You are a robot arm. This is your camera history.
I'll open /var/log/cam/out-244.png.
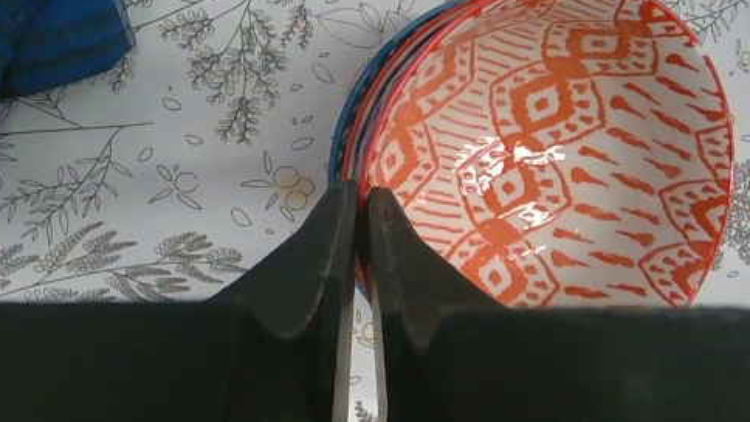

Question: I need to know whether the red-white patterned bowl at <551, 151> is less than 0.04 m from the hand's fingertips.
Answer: no

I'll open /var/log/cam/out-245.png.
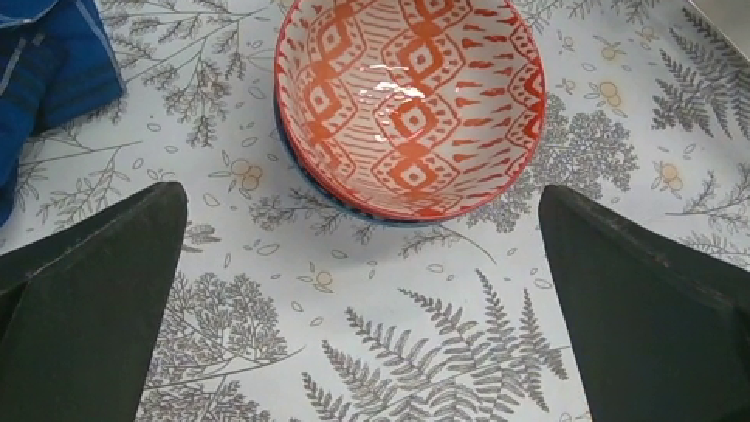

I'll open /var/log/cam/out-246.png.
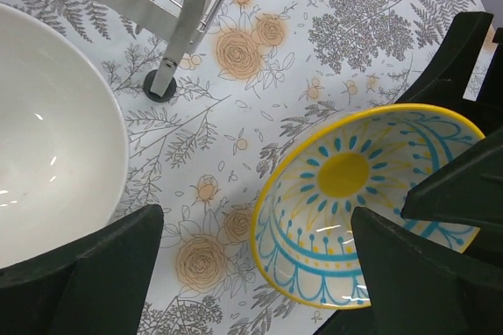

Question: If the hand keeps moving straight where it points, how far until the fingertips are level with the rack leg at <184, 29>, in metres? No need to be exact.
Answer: 0.07 m or so.

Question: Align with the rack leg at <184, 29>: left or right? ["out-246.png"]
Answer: Left, no doubt.

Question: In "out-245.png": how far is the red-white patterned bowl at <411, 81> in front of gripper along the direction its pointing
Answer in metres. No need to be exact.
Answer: Looks like 0.13 m.

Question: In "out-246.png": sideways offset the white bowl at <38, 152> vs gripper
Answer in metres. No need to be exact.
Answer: About 0.12 m to the left, I think.

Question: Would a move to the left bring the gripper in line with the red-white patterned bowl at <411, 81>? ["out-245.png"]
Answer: no

